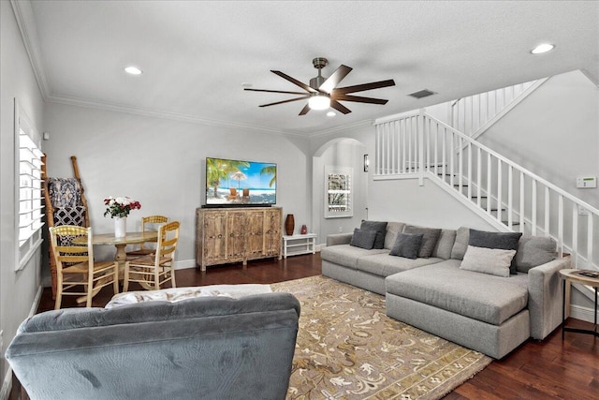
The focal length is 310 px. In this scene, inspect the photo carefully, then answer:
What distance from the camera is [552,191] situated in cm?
405

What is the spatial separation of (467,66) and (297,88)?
6.47 feet

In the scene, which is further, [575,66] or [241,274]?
[241,274]

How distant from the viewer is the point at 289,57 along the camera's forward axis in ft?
10.1

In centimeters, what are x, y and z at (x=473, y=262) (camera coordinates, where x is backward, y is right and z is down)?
(-335, 189, 68)

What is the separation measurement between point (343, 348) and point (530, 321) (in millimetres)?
1713

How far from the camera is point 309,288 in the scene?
14.0 feet

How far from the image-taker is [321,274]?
16.5ft

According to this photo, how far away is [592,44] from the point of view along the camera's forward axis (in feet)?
9.13

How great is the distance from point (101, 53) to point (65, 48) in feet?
0.94

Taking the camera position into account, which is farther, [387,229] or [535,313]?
[387,229]

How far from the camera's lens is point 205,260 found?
5.28 metres

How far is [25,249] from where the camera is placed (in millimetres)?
2908

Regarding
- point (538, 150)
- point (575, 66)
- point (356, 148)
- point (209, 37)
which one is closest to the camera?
point (209, 37)

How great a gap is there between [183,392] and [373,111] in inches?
189

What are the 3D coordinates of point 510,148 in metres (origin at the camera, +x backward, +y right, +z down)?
(-4.50, 3.07, -0.75)

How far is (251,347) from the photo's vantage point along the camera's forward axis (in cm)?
120

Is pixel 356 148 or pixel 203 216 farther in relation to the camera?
pixel 356 148

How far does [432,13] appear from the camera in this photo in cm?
235

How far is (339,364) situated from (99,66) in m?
3.82

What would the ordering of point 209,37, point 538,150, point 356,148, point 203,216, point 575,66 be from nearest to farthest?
point 209,37, point 575,66, point 538,150, point 203,216, point 356,148

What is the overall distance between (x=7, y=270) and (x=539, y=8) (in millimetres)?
4244

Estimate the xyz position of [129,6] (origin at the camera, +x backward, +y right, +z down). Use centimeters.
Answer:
(-228, -125, -143)
